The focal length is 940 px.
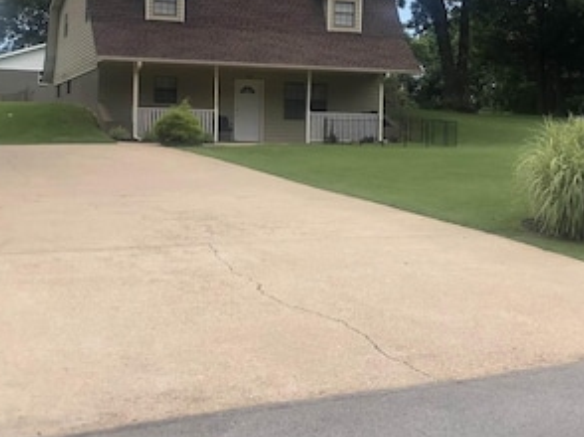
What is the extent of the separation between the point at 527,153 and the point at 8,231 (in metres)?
6.33

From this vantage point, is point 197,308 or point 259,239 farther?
point 259,239

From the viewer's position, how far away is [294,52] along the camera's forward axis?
94.9 feet

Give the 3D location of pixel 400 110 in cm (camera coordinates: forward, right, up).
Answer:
(3215, 371, 371)

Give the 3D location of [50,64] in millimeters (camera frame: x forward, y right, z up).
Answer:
(37530, -9721, 6190)

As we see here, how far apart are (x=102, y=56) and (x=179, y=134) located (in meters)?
3.73

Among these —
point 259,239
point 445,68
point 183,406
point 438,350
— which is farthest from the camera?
point 445,68

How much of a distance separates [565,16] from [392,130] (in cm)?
1767

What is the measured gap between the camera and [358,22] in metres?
30.7

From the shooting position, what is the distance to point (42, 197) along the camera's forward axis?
1288 centimetres

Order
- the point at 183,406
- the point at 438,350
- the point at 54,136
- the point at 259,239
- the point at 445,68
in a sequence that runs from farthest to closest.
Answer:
the point at 445,68, the point at 54,136, the point at 259,239, the point at 438,350, the point at 183,406

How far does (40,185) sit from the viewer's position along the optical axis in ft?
46.6

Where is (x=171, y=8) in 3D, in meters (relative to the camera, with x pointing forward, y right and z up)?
(28.46, -3.69, 6.42)

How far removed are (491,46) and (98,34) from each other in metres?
30.3

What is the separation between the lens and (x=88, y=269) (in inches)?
336

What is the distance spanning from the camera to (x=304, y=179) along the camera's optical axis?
16.0 metres

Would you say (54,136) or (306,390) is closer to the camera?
(306,390)

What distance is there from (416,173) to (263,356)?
1128 centimetres

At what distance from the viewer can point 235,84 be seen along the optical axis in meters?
29.7

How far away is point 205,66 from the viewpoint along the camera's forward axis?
28313 millimetres

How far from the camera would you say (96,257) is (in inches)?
355

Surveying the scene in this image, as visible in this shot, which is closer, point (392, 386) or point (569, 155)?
point (392, 386)

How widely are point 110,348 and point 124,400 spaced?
0.96 meters
